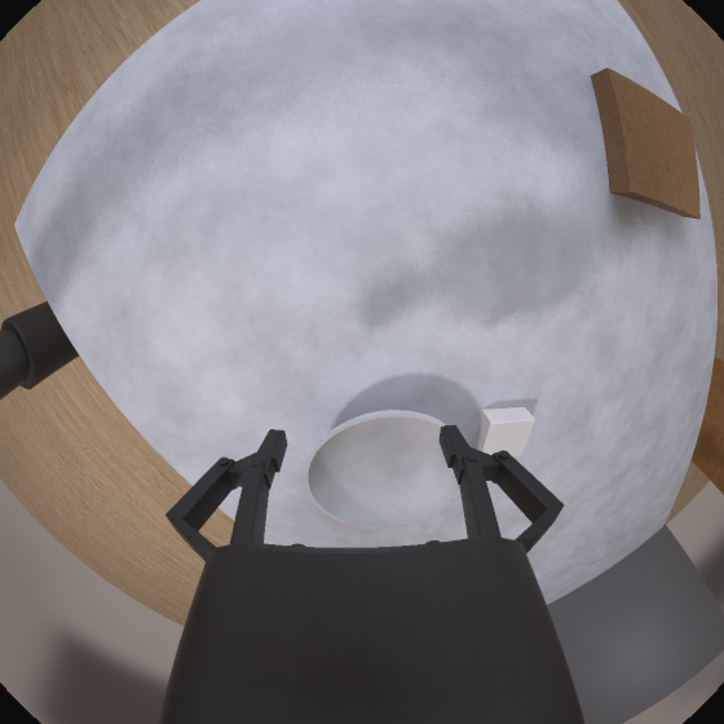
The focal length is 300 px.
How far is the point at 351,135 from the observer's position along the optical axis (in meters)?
0.153

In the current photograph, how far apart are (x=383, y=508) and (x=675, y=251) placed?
41.4 cm

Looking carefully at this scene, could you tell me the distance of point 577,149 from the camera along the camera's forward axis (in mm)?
150

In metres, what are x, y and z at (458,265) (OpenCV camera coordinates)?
(0.066, -0.066, 0.191)

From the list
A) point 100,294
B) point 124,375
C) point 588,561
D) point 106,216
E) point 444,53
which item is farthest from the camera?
point 588,561

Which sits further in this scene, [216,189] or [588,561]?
[588,561]

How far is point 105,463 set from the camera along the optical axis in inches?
46.39

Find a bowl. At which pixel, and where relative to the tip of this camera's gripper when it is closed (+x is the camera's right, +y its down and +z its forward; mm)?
(382, 471), offset (17, 61, 114)

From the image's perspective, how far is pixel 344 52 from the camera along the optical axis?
12.5cm

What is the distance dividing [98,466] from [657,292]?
218.1 cm

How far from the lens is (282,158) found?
15.8cm

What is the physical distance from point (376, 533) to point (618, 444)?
0.327 meters

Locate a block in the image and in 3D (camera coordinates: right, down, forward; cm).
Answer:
(503,431), at (11.6, 5.7, 22.4)

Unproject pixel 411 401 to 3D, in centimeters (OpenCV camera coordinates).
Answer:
(3.9, 3.1, 23.3)

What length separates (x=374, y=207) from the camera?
0.174m

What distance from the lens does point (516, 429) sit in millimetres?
225

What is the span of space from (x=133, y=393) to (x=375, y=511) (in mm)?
254

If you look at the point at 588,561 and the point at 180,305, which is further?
the point at 588,561

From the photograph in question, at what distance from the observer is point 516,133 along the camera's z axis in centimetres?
15.0
